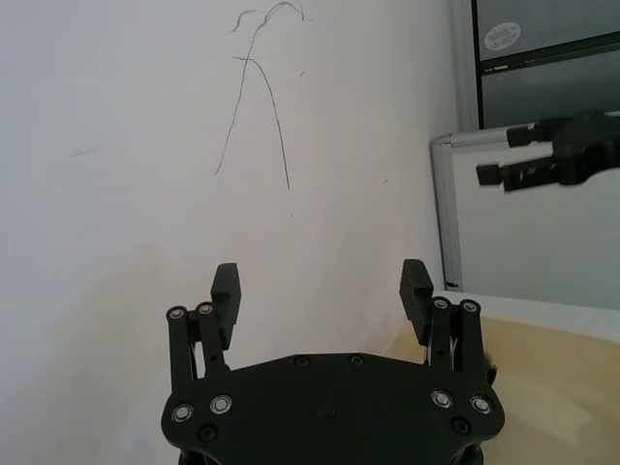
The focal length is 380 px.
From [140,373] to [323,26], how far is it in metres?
0.307

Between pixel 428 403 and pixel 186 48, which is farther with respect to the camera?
pixel 186 48

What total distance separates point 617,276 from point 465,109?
394 mm

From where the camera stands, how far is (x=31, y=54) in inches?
6.16

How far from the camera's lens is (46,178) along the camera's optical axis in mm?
163

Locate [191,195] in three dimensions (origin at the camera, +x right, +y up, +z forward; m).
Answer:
(-0.070, 0.023, 0.228)

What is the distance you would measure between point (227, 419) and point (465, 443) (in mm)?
65

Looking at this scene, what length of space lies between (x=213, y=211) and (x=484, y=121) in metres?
0.715

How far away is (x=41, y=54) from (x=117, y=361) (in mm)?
147

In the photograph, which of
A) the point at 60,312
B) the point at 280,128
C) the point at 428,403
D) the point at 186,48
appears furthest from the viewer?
the point at 280,128

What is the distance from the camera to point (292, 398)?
11.3cm

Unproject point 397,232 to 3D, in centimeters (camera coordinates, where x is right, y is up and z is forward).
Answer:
(11.3, 0.2, 48.7)

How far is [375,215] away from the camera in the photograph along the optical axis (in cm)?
43.6

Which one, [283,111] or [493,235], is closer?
[283,111]

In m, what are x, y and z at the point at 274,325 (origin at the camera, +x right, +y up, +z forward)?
(-0.027, -0.073, 0.301)

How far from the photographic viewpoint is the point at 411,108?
515mm

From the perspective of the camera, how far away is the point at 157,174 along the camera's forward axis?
0.208 m

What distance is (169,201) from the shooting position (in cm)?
21.5

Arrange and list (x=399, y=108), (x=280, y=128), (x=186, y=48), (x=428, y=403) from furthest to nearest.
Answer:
(x=399, y=108) > (x=280, y=128) > (x=186, y=48) > (x=428, y=403)

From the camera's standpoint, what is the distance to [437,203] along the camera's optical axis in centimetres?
61.3

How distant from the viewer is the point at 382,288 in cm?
45.8

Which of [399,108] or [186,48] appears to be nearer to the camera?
[186,48]

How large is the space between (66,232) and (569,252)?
23.59 inches
